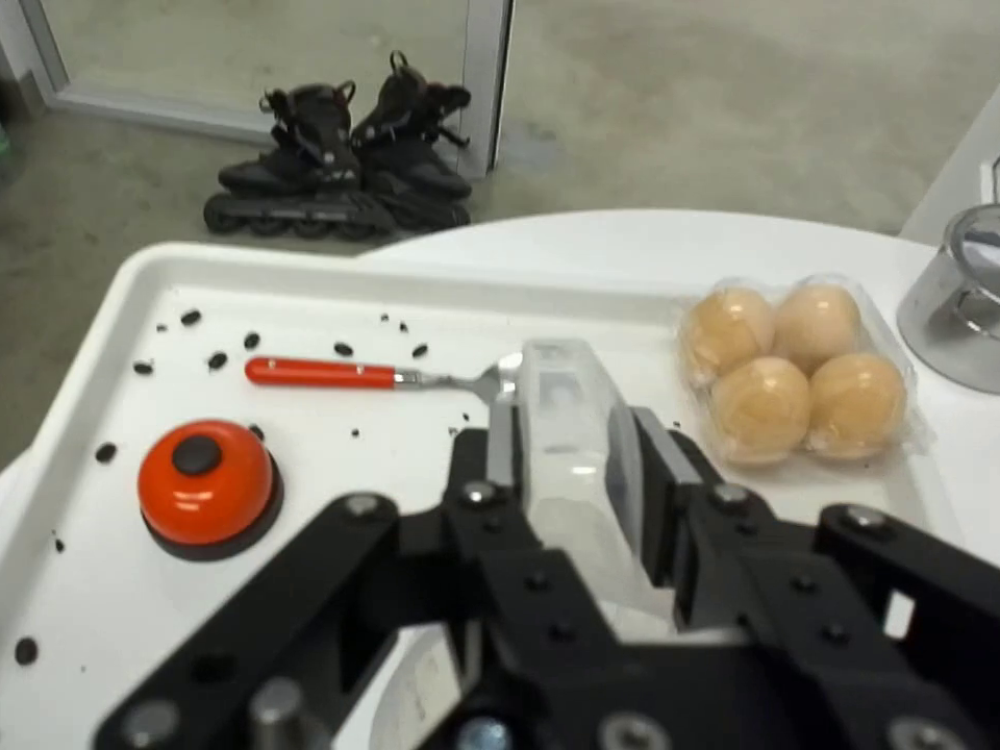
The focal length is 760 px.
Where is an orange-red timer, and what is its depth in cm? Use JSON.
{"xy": [203, 485], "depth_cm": 35.1}
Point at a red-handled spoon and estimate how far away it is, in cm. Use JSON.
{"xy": [323, 374], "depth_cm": 43.2}
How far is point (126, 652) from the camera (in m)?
0.344
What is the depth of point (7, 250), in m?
1.576
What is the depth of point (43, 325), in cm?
145.0
